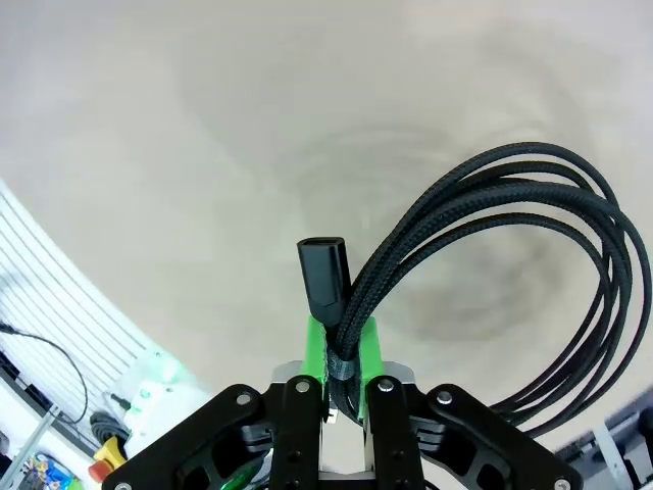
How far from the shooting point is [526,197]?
117 millimetres

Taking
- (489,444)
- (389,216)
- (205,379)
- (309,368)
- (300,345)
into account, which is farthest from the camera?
(205,379)

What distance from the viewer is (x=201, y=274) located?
20.7cm

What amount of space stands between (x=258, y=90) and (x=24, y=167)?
176mm

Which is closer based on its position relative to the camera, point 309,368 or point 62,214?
point 309,368

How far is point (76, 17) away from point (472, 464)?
27.2 centimetres

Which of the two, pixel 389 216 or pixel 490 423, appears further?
pixel 389 216

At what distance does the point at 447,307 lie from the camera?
0.664ft

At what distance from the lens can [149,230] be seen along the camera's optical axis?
0.647 feet

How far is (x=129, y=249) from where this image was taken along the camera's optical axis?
8.08 inches

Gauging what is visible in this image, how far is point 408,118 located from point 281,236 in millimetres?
87

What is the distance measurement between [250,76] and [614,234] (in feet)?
0.579

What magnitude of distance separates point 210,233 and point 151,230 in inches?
1.50

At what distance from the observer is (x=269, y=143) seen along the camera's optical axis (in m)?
0.170

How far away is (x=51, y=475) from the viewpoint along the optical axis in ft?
1.842

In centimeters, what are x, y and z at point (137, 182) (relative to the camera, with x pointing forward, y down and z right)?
(18.4, -4.0, -10.6)

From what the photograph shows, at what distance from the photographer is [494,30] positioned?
0.134 m

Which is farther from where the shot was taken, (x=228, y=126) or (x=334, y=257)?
(x=228, y=126)

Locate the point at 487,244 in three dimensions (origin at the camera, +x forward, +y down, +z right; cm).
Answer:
(18.3, -0.6, 8.3)

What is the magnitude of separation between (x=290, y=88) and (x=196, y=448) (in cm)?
14.7

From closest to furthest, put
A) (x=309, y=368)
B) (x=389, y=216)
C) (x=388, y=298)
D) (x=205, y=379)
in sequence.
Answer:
(x=309, y=368), (x=389, y=216), (x=388, y=298), (x=205, y=379)

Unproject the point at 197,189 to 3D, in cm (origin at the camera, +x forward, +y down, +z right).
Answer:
(18.4, -3.4, -6.8)

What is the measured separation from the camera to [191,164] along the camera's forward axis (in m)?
0.178
